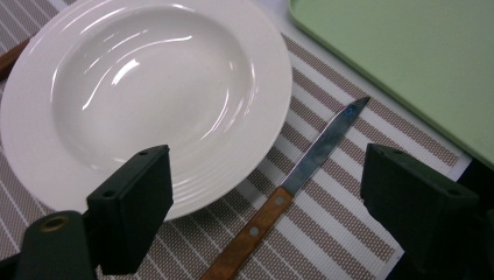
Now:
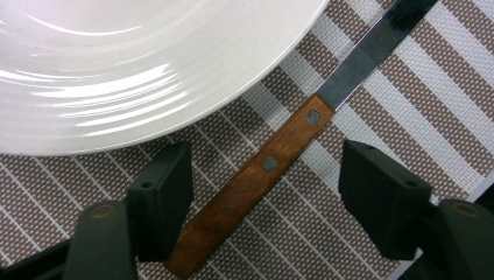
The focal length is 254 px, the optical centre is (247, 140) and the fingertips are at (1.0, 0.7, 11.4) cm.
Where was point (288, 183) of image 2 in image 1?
[268, 246]
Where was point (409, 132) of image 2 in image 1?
[347, 207]
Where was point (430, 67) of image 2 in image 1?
[354, 165]
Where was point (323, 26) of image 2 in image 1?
[284, 144]
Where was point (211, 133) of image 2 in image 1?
[217, 213]
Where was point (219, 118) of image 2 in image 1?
[222, 203]
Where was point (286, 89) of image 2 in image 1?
[263, 183]
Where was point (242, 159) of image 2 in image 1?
[238, 230]
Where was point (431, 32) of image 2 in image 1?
[351, 144]
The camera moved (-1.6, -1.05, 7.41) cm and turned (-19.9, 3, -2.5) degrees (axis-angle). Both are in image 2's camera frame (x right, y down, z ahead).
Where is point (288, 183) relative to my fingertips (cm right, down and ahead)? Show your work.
In image 1: (268, 246)
Lens distortion: small
With the camera's turn undone = (268, 246) rotated by (19.9, -3, 2.5) degrees = (251, 153)
Disparity in x = 251 - 288 = -37 px
Pixels from centre = 251 - 247 = 4 px
Depth = (focal length * move right - pixels from centre * move ahead) / disparity = (254 * (-1.6) - 4 * 7.41) / (-37) = (-406.4 - 29.64) / (-37) = -436.04 / (-37) = 11.8 cm
Right of the camera = (x - centre x) * depth / focal length = (288 - 247) * 11.8 / 254 = 1.9 cm
Down from the camera = (y - centre y) * depth / focal length = (183 - 140) * 11.8 / 254 = 2.0 cm
Offset = (right, down, depth) - fingertips = (1.9, 2.0, 11.8) - (1.0, 0.7, 11.4) = (0.9, 1.3, 0.4) cm
Would closing now pinch that exact spot? maybe
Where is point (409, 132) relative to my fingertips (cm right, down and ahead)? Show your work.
In image 1: (347, 207)
Lens distortion: small
With the camera's turn undone = (347, 207) rotated by (19.9, -3, 2.5) degrees = (328, 121)
Disparity in x = 328 - 409 = -81 px
Pixels from centre = 328 - 247 = 81 px
Depth = (focal length * move right - pixels from centre * move ahead) / disparity = (254 * (-1.6) - 81 * 7.41) / (-81) = (-406.4 - 600.21) / (-81) = -1006.61 / (-81) = 12.4 cm
Right of the camera = (x - centre x) * depth / focal length = (409 - 247) * 12.4 / 254 = 7.9 cm
Down from the camera = (y - centre y) * depth / focal length = (132 - 140) * 12.4 / 254 = -0.4 cm
Offset = (right, down, depth) - fingertips = (7.9, -0.4, 12.4) - (1.0, 0.7, 11.4) = (6.9, -1.1, 1.0) cm
Would closing now pinch that exact spot? no
